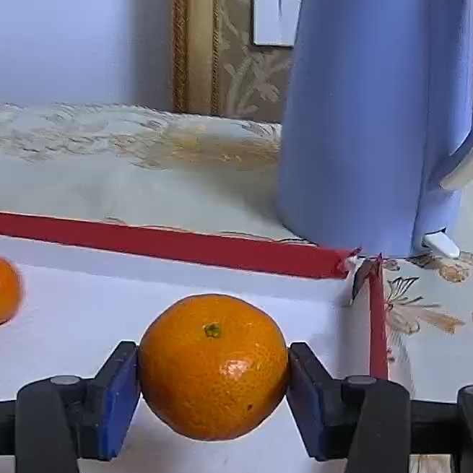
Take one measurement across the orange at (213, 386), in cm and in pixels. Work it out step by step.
Real span: about 3.9 cm
Endpoints: (213, 293), (213, 441)
Apparent span = 441 - 293 = 148 px
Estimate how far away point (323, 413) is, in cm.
9.9
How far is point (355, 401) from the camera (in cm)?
9.8
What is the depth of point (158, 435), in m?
0.231
